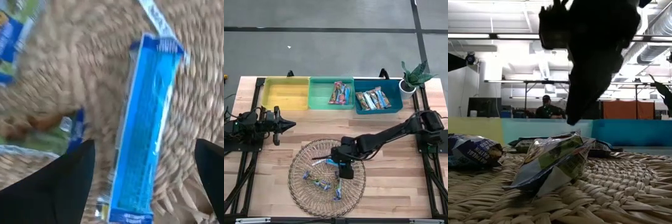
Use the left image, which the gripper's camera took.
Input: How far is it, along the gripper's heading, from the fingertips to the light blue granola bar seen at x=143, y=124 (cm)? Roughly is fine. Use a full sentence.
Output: The approach-axis offset between the TCP and the light blue granola bar seen at x=143, y=124 is 3 cm.
